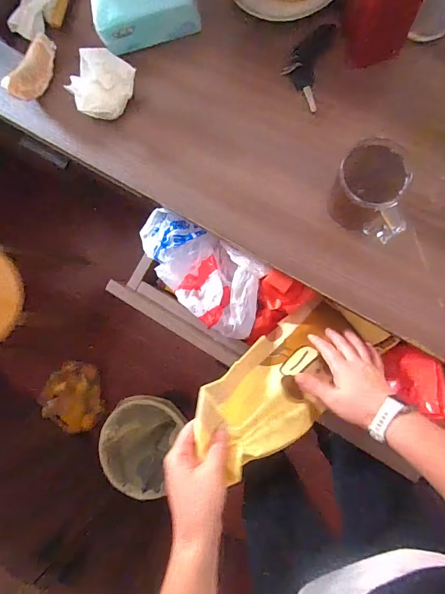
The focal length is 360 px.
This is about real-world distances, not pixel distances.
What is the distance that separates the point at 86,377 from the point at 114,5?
1157 millimetres

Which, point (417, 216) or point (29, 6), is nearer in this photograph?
point (417, 216)

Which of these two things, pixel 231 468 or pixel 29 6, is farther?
pixel 29 6

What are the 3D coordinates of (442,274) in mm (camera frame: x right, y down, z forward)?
(284, -29, 468)

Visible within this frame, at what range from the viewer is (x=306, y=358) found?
0.505 meters

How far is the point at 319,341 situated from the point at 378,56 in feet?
1.263

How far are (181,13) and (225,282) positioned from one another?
38.5cm

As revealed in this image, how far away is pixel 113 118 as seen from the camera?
1.799ft

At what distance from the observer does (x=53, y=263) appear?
137.5cm

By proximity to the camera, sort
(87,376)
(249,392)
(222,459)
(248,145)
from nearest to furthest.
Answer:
(222,459)
(249,392)
(248,145)
(87,376)

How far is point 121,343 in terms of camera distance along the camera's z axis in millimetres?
1496

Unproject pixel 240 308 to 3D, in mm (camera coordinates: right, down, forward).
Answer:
(27, 17, 540)

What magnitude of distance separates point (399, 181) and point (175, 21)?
0.394 meters

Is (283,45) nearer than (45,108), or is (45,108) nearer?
(283,45)

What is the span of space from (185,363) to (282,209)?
3.561 feet

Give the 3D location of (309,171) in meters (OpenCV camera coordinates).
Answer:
(0.117, -0.167, 0.485)

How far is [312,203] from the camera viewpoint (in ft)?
1.606

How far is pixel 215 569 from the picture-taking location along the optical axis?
1.116 ft

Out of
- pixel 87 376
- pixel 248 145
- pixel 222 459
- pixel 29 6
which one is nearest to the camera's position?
pixel 222 459

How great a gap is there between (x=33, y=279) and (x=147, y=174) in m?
1.018

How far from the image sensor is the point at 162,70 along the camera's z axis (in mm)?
533

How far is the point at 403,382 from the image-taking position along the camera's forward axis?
0.524m

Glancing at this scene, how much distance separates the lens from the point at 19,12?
576mm
